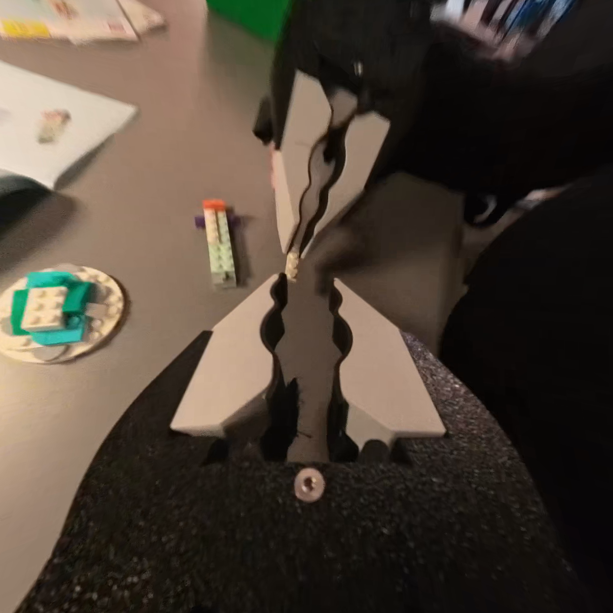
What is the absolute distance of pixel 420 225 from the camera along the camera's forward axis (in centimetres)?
26.9

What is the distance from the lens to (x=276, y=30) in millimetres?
370

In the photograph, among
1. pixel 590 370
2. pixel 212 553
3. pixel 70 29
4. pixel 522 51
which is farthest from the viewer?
pixel 522 51

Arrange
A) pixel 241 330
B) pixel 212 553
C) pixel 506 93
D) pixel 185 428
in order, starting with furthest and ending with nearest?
pixel 506 93 > pixel 241 330 > pixel 185 428 > pixel 212 553

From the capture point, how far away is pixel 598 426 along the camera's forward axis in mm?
119

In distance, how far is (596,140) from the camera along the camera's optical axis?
23.3cm

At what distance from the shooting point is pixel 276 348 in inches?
6.98

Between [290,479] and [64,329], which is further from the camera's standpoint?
[64,329]

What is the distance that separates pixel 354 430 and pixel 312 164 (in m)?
0.263

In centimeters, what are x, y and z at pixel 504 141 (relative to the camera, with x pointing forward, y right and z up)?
(25.2, 19.4, 16.2)

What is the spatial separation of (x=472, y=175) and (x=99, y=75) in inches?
16.21

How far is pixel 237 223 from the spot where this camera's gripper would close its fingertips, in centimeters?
10.1

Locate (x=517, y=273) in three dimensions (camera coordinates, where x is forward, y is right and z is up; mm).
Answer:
(179, 147, 23)

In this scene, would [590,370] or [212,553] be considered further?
[590,370]

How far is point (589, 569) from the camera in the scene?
11.5 centimetres

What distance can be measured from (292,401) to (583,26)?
2.005ft

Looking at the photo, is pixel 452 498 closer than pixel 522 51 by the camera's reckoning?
Yes

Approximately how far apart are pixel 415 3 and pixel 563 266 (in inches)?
6.75

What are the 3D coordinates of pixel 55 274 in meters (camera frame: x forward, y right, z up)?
(0.157, -0.153, 0.020)

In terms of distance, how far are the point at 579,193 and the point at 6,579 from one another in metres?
0.368

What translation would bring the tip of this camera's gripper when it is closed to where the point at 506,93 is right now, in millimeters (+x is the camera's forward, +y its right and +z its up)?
(76, 177, 174)

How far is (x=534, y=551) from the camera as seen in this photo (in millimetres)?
45

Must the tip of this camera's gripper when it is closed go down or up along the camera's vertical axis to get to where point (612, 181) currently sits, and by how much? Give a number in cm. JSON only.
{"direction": "up", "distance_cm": 6.3}

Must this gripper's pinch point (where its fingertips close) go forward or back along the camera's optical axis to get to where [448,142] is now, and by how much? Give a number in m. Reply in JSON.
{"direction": "forward", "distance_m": 0.111}

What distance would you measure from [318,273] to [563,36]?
1.677 feet

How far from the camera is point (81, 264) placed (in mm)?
174

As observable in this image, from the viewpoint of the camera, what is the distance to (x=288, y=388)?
0.167 metres
